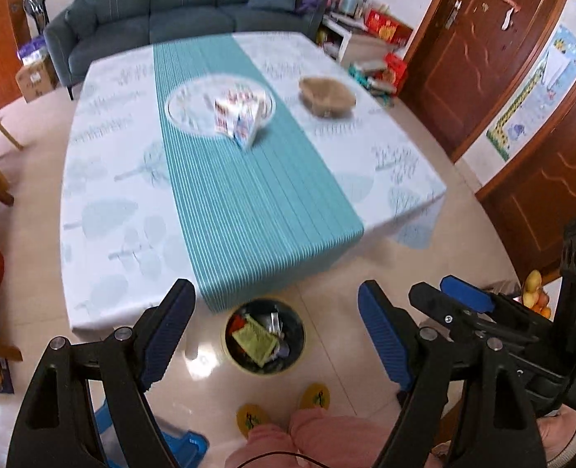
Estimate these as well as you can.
the spot at 286,49 observed depth	56.6 cm.
the small carton near 240,118 camera depth	33.6 cm.
the bin depth estimate	76.6 cm.
table position in the image	119,183
